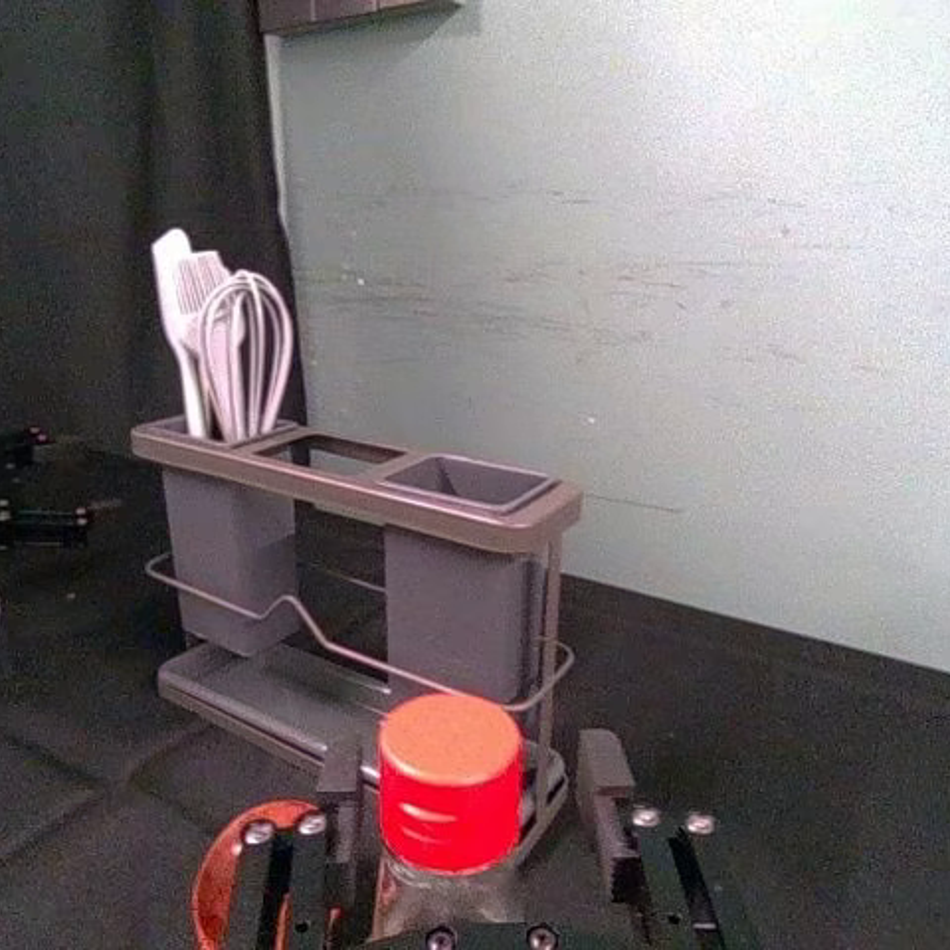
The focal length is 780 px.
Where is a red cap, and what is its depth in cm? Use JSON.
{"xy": [450, 782], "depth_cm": 14.5}
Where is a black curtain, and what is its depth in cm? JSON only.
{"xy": [26, 220], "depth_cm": 84.9}
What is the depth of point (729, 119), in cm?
71.4
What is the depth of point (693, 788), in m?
0.39
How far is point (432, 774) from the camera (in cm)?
14.7
